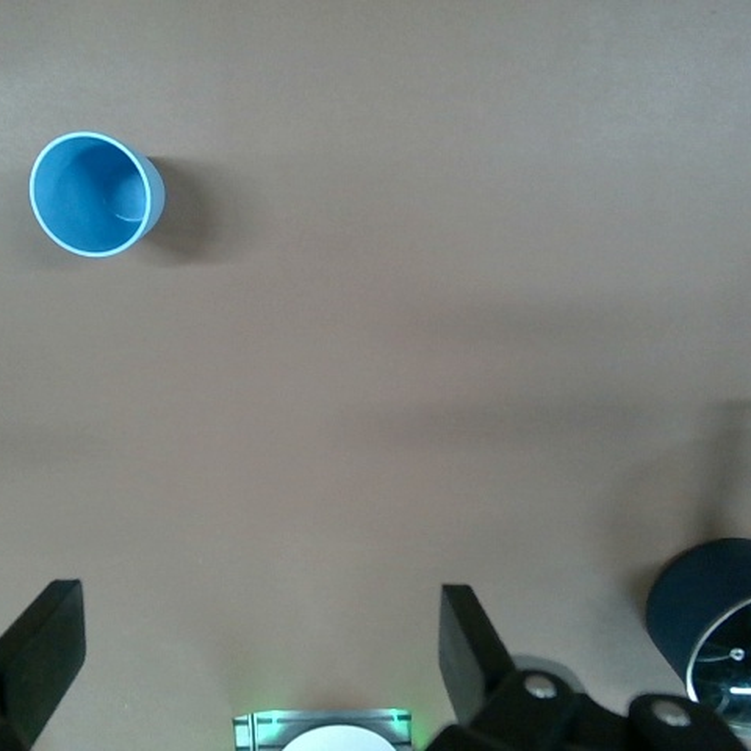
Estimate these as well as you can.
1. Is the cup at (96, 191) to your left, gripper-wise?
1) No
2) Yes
2
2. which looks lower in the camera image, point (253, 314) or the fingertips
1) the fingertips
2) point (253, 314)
1
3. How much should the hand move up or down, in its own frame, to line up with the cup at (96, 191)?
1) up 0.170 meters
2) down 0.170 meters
1
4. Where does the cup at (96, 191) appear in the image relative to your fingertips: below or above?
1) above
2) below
1
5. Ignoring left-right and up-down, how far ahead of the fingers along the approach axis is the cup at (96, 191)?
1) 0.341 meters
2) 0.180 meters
1
